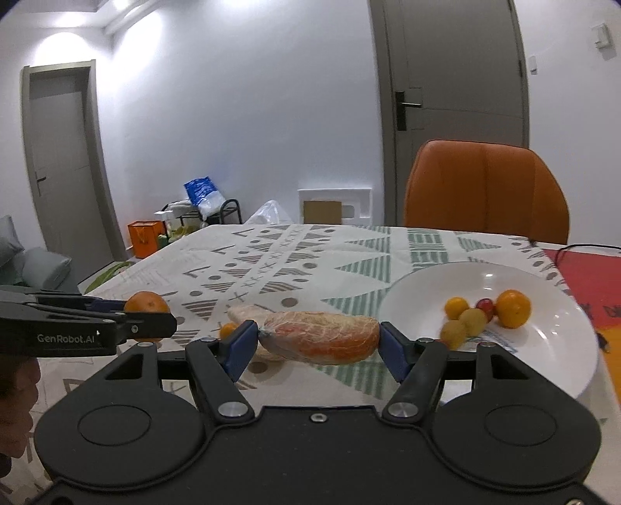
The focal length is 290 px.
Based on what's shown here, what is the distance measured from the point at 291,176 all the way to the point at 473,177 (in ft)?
4.26

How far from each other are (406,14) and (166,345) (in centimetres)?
182.1

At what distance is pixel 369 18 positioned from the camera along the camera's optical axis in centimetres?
121.9

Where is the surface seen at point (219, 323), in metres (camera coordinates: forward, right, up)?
(0.298, -0.109, -0.073)

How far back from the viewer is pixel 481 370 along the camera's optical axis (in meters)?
0.07

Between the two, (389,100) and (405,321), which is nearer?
(405,321)

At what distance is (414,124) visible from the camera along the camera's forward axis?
1428 mm

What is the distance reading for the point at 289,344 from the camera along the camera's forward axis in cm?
12.6

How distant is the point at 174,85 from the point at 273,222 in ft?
4.47

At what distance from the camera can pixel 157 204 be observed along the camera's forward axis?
2.20 meters

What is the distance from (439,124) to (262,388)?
1598 mm

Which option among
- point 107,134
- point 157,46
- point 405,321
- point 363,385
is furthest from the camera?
point 107,134

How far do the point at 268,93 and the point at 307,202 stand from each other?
2.461 ft

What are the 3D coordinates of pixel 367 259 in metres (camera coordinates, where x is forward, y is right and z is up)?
(0.398, 0.067, -0.004)

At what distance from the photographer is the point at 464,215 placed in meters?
0.67

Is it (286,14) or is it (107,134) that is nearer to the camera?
(286,14)

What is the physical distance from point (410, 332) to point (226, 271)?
10.62 inches

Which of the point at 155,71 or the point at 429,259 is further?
the point at 155,71

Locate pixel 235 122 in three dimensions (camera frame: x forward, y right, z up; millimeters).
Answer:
(1725, -550, 885)

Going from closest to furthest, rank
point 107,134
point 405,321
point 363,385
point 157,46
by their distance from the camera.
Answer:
point 363,385 → point 405,321 → point 157,46 → point 107,134

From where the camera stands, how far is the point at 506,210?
64.6cm

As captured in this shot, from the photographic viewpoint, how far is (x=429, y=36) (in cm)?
117.5

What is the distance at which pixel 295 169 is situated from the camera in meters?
1.75
